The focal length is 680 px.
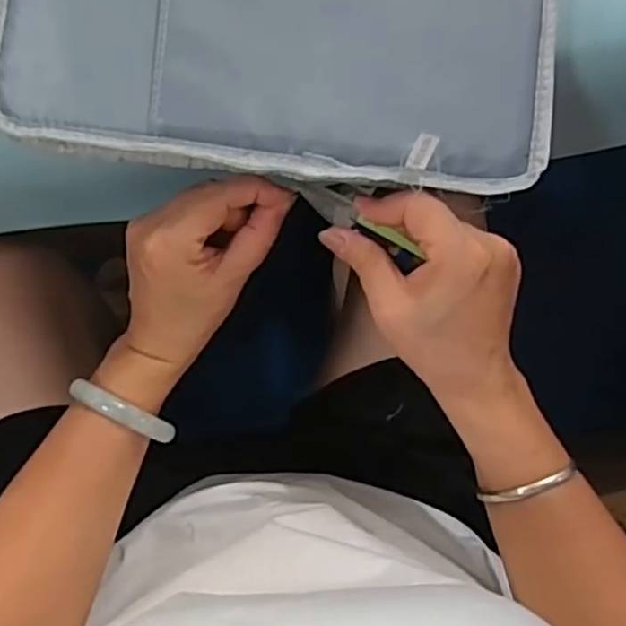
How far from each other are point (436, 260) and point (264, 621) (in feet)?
0.61

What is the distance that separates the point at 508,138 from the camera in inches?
14.01

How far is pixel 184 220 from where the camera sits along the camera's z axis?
1.171 ft

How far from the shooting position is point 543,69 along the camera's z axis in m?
0.35

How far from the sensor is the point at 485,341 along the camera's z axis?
35.6 cm

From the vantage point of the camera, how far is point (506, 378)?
37.1 cm

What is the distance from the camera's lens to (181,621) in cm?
25.6

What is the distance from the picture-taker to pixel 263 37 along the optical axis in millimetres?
346

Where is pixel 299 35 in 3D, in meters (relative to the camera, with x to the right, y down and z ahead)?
(-0.008, -0.144, 0.348)

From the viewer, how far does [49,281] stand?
59.6 centimetres

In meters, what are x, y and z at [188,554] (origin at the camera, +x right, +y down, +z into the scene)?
(-0.079, 0.151, 0.427)

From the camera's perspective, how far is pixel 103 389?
15.11 inches

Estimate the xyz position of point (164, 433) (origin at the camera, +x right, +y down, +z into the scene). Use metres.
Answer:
(-0.088, 0.071, 0.400)
